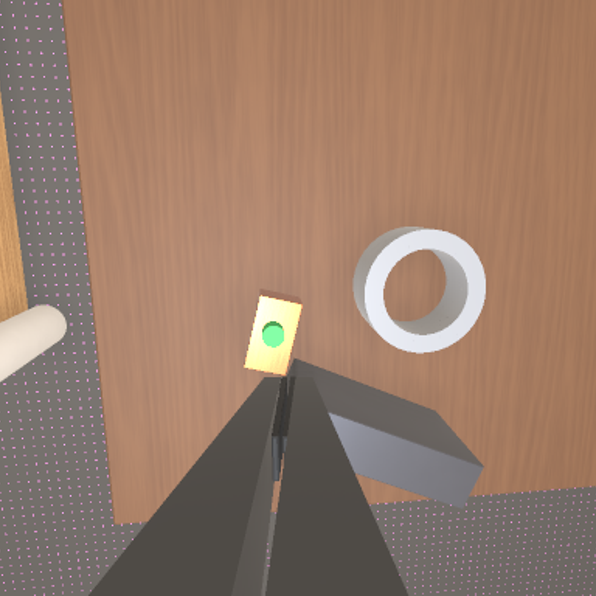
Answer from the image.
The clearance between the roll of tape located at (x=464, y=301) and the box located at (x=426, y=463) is 0.054 m.
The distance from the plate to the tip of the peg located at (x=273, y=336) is 0.016 m.
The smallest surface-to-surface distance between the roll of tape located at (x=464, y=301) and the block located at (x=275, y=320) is 0.052 m.
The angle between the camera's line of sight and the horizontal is 77°.
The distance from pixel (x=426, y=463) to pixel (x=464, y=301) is 0.142 m.
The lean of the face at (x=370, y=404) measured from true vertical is 0°.
